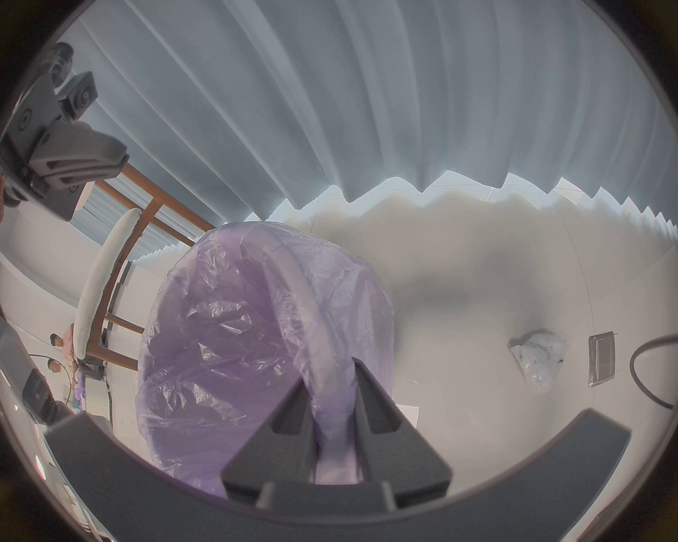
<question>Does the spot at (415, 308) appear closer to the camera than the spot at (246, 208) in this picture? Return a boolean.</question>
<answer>True</answer>
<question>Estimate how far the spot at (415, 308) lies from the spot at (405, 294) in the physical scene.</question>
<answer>The distance is about 40 millimeters.</answer>
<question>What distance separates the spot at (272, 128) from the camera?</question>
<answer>Close to 391 millimeters.</answer>
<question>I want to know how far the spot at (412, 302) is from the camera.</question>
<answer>390 millimeters from the camera.</answer>
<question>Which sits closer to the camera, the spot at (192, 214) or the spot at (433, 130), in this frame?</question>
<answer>Going with the spot at (433, 130).</answer>
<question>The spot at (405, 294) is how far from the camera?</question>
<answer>403 millimeters from the camera.</answer>
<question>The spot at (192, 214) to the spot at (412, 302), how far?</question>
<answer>About 581 millimeters.</answer>
